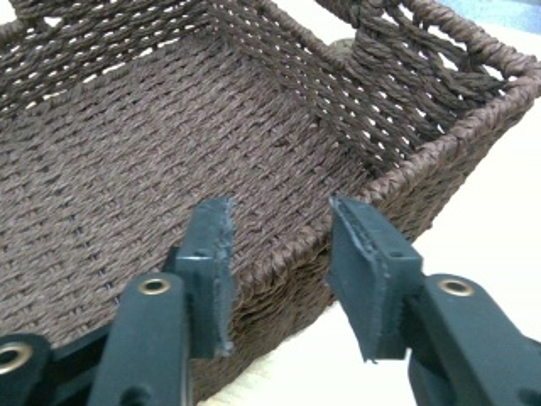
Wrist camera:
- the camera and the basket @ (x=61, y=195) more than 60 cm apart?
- nope
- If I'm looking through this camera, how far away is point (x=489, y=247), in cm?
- 24.1 cm
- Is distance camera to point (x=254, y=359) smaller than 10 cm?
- nope
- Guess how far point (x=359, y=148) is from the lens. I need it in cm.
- 25.5 cm
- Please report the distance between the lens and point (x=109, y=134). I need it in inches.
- 10.2 in
